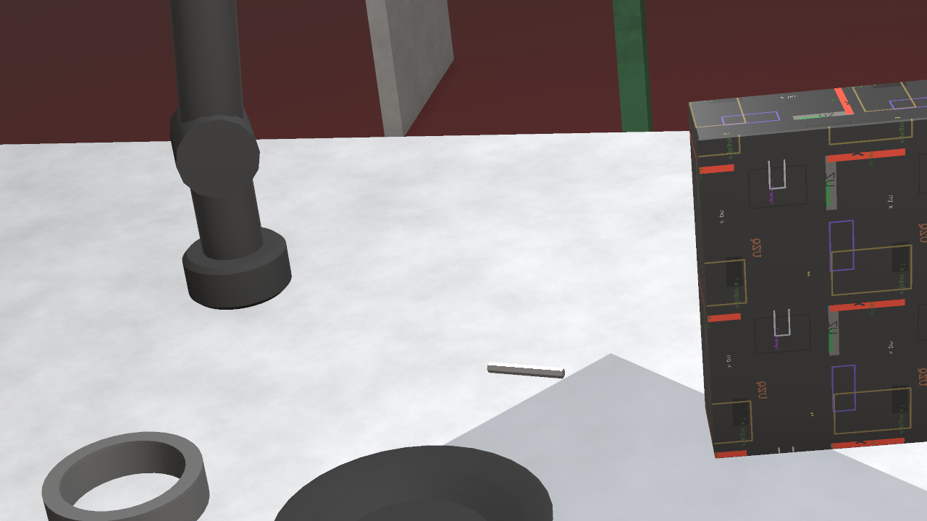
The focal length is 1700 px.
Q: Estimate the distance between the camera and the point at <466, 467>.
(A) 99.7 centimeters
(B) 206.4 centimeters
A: A
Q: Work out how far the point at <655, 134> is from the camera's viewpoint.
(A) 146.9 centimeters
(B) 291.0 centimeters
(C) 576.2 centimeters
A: A
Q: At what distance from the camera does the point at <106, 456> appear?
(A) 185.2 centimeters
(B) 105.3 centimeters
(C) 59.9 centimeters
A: B
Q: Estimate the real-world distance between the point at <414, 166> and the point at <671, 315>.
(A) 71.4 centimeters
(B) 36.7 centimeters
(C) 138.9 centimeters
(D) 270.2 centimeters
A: B
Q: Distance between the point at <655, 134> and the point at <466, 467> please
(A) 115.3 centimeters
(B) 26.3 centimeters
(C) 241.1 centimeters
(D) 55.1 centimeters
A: D
